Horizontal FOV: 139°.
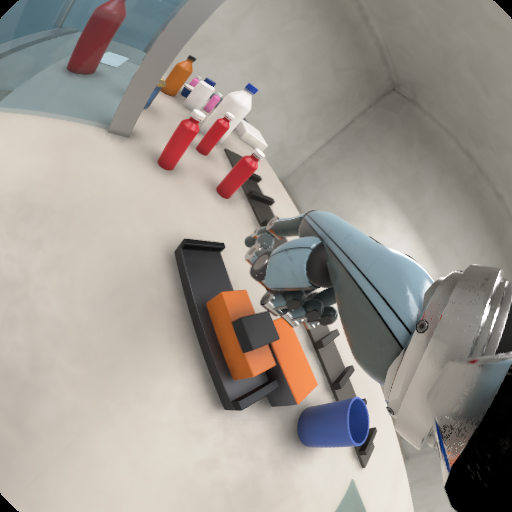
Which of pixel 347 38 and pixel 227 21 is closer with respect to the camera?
pixel 227 21

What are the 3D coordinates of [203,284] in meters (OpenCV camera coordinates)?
(-0.067, 0.037, 0.263)

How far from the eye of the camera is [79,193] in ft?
0.69

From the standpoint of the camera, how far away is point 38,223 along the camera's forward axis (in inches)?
5.90

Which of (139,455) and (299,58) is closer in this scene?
(139,455)

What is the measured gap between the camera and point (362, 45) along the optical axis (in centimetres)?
160.5

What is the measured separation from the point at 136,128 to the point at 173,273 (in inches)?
14.53

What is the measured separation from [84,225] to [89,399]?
19.8cm

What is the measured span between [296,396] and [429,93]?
12.164 feet

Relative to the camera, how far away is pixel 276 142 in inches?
120.76

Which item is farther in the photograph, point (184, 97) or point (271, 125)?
point (271, 125)

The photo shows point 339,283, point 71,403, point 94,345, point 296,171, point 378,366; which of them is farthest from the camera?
point 296,171

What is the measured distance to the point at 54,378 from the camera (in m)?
0.10

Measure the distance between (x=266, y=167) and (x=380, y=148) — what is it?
10.119 feet

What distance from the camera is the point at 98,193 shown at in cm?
23.4

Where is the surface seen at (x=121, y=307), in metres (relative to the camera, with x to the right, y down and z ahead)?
(-0.146, 0.056, 0.192)

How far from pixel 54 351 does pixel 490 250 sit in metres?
3.68

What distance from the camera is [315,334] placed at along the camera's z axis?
0.39 meters

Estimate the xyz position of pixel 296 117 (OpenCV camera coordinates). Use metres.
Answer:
(0.621, -2.123, 2.702)

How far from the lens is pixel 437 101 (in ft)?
5.12

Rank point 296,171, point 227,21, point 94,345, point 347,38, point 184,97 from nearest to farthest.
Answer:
point 94,345 < point 184,97 < point 227,21 < point 347,38 < point 296,171

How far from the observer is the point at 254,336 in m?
0.20

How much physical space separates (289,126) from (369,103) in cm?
166.5
